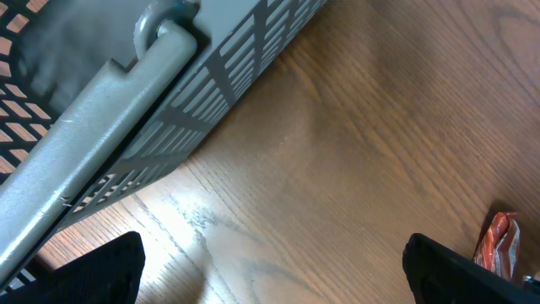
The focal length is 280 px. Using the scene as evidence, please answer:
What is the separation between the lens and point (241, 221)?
1.136 feet

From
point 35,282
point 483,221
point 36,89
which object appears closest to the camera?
point 35,282

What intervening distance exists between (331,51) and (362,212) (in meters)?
0.210

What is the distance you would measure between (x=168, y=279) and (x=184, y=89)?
29.5 cm

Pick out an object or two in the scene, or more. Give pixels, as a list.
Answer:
- gray basket (127, 93)

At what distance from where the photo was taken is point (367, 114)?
353 millimetres

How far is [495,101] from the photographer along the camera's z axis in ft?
1.170

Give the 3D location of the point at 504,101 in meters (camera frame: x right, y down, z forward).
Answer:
(0.306, -0.067, 0.357)

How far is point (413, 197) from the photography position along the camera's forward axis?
35.2 centimetres

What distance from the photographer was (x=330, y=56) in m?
0.354

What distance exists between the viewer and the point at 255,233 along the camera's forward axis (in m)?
0.346

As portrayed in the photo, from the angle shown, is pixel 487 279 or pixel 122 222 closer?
pixel 487 279

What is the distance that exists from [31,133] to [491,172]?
54.2 cm

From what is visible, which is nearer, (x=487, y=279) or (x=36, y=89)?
(x=487, y=279)

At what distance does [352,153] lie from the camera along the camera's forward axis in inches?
13.83

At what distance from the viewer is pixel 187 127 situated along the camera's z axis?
0.202 meters

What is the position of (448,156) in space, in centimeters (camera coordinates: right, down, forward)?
(23.0, 0.5, 35.4)

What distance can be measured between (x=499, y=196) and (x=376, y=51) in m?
0.247
